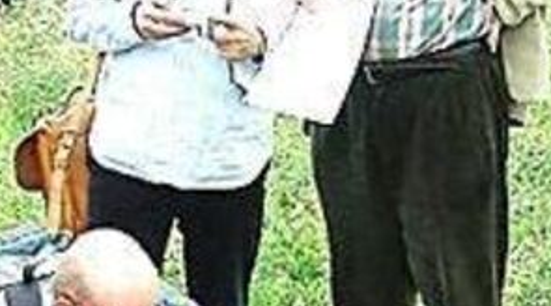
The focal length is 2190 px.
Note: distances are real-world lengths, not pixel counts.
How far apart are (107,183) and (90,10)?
383mm

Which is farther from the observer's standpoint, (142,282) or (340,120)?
(340,120)

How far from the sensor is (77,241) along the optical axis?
399 centimetres

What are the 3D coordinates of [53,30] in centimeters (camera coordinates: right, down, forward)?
(-119, -66, 1180)

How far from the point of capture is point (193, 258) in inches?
195

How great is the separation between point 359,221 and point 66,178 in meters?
0.81

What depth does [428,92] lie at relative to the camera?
4439mm

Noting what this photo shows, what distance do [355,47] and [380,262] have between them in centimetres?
50

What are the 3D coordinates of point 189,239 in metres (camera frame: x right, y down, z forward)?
(-0.19, 0.20, 4.93)

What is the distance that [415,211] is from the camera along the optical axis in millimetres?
4505

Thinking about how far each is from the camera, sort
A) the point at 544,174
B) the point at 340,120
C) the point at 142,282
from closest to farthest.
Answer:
the point at 142,282 → the point at 340,120 → the point at 544,174

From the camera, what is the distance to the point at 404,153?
14.8 ft

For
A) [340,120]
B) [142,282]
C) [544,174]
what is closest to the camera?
[142,282]

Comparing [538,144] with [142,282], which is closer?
[142,282]

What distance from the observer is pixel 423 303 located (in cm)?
474

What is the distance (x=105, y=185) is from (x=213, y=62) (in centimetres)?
37

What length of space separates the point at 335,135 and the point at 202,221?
0.43m

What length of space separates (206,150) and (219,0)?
327 millimetres

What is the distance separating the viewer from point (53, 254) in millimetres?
4304

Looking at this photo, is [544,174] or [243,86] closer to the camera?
[243,86]

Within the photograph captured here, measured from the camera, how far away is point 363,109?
453 centimetres

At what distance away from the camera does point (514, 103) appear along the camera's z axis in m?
4.56

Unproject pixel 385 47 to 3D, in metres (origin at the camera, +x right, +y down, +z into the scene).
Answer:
(0.23, -0.22, 4.47)
